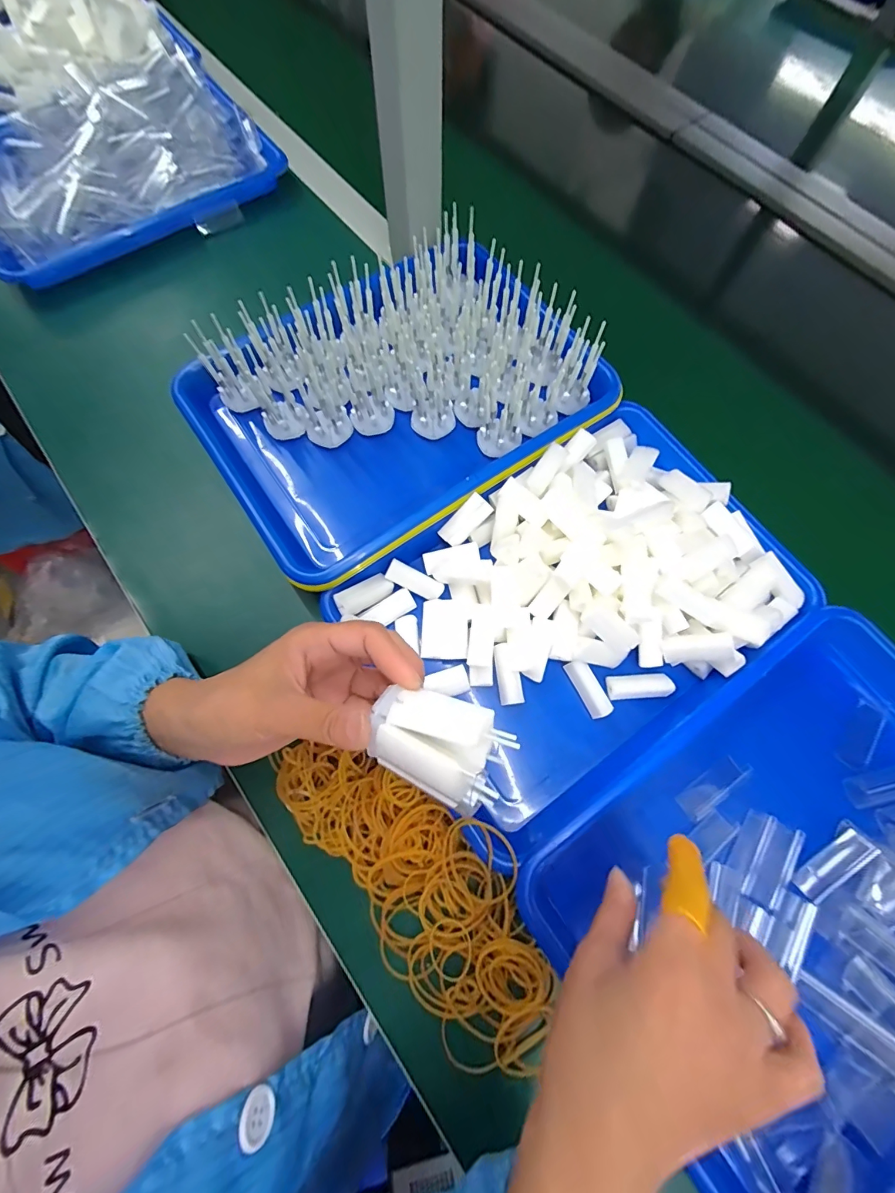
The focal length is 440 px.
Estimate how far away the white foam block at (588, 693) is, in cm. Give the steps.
Edge pixels: (572, 661), (605, 717)
Real size ~ 4.9 cm
Size in pixels = sqrt((605 - 572)**2 + (717 - 661)**2) = 65 px
Distance = focal length * real size / size in pixels = 440 * 4.9 / 65 = 33.2 cm
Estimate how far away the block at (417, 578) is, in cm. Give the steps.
Edge pixels: (388, 567), (441, 595)
Real size ~ 4.8 cm
Size in pixels = sqrt((441 - 388)**2 + (595 - 567)**2) = 60 px
Distance = focal length * real size / size in pixels = 440 * 4.8 / 60 = 35.2 cm
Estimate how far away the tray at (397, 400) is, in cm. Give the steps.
Edge pixels: (263, 542), (601, 329)
Real size ~ 34.8 cm
Size in pixels = sqrt((601 - 263)**2 + (542 - 329)**2) = 400 px
Distance = focal length * real size / size in pixels = 440 * 34.8 / 400 = 38.3 cm
